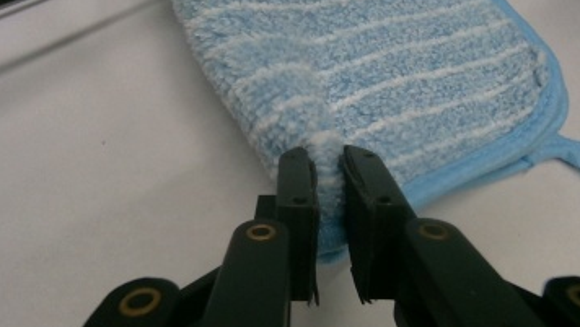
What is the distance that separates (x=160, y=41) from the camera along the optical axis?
0.139 m

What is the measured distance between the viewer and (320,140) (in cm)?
9.2

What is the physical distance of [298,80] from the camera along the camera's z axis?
0.329 feet

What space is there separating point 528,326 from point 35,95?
0.148m

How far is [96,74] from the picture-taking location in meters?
0.129

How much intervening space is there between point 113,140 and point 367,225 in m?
0.093

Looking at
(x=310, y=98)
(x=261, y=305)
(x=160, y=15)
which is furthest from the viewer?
(x=160, y=15)

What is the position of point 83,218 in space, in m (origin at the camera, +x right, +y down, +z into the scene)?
(-0.064, 0.017, 0.111)

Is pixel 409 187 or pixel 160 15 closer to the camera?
pixel 409 187

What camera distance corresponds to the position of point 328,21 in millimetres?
120

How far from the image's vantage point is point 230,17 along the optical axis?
0.105m

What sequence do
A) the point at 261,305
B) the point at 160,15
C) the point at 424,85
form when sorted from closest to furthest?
1. the point at 261,305
2. the point at 424,85
3. the point at 160,15

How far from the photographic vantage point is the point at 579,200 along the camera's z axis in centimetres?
15.2

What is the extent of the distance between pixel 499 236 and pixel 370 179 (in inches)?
3.63

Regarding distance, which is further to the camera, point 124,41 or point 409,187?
point 124,41

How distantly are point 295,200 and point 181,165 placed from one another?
0.215ft

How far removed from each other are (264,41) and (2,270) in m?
0.101

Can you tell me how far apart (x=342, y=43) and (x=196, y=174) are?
0.068 metres

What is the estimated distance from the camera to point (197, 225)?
0.117 m

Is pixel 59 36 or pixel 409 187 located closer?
pixel 409 187

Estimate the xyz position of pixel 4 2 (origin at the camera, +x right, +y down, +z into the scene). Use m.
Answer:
(-0.107, -0.061, 0.131)

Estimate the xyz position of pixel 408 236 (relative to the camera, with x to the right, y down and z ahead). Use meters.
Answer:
(0.021, 0.013, 0.063)

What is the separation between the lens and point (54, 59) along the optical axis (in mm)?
128
